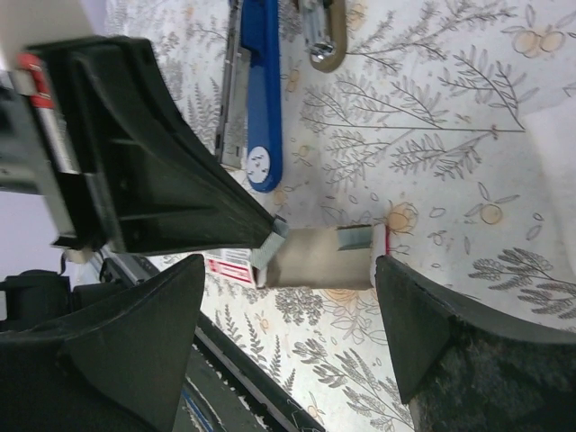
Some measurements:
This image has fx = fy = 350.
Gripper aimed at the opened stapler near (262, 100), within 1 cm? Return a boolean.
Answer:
false
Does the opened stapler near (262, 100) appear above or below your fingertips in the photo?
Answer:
above
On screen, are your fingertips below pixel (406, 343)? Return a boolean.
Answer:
false
